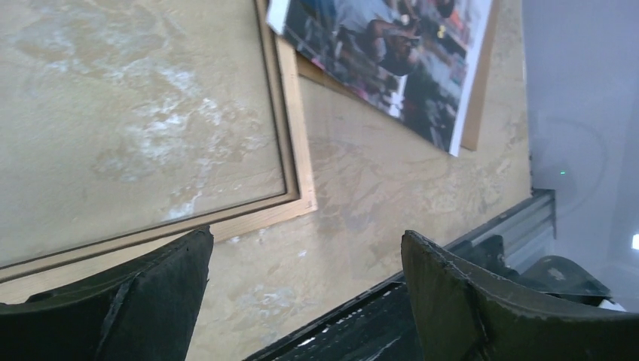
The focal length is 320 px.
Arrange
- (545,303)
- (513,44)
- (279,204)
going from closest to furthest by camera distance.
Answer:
(545,303) → (279,204) → (513,44)

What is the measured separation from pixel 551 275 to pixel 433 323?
337 millimetres

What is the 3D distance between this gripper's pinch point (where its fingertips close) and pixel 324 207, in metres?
0.172

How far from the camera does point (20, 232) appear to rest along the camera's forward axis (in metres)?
0.195

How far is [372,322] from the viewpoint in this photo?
37.0 cm

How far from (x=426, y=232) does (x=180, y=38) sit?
33.8cm

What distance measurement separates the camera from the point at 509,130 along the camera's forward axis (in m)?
0.509

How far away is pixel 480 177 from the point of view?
0.472 m

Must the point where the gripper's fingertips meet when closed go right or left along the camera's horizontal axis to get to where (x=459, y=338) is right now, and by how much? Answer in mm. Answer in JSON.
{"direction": "right", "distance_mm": 44}

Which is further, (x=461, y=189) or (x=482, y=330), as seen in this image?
(x=461, y=189)

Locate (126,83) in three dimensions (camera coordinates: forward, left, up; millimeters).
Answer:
(221, 137, 69)

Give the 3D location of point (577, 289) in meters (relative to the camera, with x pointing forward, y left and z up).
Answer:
(0.343, -0.271, -0.113)

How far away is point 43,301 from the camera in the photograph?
0.069 m

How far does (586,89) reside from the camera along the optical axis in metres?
0.526

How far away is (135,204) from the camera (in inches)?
8.99

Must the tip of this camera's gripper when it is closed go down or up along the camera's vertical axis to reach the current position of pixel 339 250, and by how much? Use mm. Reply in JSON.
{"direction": "down", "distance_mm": 45}

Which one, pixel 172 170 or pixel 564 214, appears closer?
pixel 172 170

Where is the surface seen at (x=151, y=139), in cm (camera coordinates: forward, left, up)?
(23.2, 12.5, 3.2)

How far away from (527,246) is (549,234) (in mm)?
85

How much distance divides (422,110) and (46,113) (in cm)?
34.7

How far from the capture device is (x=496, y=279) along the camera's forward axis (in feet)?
0.297

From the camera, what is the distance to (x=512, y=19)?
49.4 cm

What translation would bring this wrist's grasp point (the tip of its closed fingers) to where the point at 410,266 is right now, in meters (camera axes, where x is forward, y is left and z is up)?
(-0.017, -0.043, -0.010)

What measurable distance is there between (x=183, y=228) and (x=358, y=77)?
0.713ft

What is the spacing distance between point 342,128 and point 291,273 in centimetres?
15.0

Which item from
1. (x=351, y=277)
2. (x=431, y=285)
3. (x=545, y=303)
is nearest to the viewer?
(x=545, y=303)
